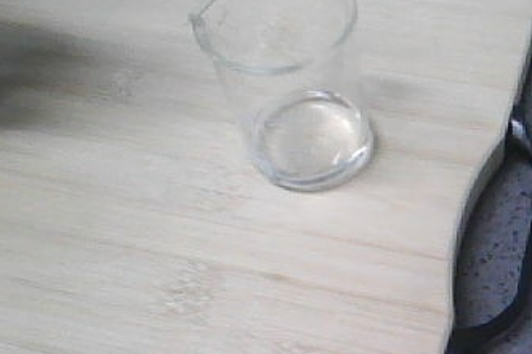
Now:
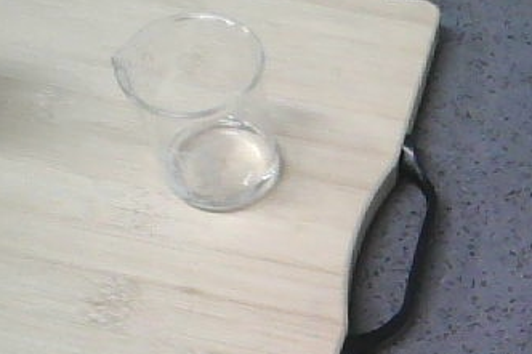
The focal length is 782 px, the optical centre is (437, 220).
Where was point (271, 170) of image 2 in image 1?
[364, 146]
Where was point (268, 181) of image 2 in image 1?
[360, 158]
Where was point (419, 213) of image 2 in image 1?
[530, 194]
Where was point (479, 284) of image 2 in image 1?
out of view
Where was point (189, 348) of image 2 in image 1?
[275, 341]
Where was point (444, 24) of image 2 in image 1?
out of view
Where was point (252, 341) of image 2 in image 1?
[345, 334]
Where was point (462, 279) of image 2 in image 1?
out of view
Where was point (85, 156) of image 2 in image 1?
[165, 135]
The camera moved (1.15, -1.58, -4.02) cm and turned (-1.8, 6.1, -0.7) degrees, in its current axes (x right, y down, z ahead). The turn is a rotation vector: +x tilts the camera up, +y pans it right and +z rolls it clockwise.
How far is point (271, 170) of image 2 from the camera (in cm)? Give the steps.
Match in image 1: (364, 146)
Lens distortion: small
Corrected for the turn = (364, 146) rotated by (1.8, -6.1, 0.7) degrees = (280, 118)
Shift in y = 118 - 170 = -52 px
Pixels from centre = 118 - 220 = -102 px
Depth = (focal length * move down - pixels from centre * move ahead) / shift = (782 * (-1.58) - (-102) * (-4.02)) / (-52) = (-1235.56 - 410.04) / (-52) = -1645.6 / (-52) = 31.6 cm
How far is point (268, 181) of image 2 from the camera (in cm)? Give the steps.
Match in image 1: (360, 158)
Lens distortion: small
Corrected for the turn = (360, 158) rotated by (1.8, -6.1, 0.7) degrees = (275, 130)
Shift in y = 130 - 181 = -51 px
Pixels from centre = 130 - 220 = -90 px
Depth = (focal length * move down - pixels from centre * move ahead) / shift = (782 * (-1.58) - (-90) * (-4.02)) / (-51) = (-1235.56 - 361.8) / (-51) = -1597.36 / (-51) = 31.3 cm
